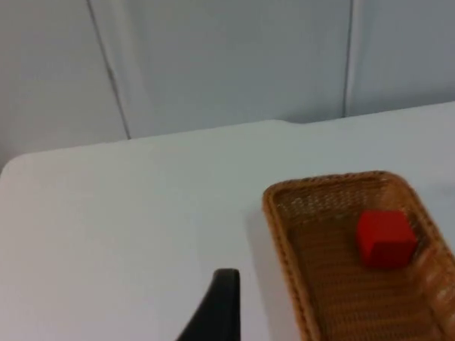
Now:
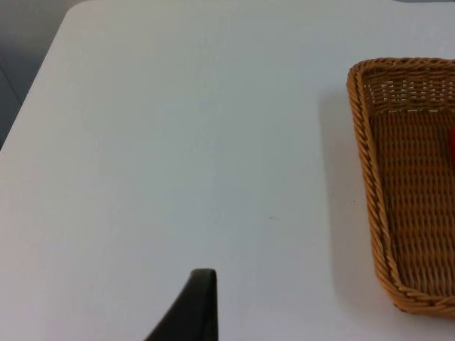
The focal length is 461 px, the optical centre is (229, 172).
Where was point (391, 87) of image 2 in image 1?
[300, 203]
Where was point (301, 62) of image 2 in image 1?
[223, 187]
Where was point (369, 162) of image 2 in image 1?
[290, 276]
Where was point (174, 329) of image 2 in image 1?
on the gripper
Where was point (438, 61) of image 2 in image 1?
[333, 177]
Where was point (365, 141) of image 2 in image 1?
[284, 256]
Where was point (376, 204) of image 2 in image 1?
[302, 313]
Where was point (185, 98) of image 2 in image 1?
[123, 237]
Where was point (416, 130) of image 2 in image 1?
[328, 237]
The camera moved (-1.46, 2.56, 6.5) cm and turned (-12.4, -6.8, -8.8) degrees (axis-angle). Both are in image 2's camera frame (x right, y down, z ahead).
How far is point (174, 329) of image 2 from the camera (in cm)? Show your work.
Match in image 1: it moves with the camera, so can't triangulate
Depth by eye ≈ 11.7 cm
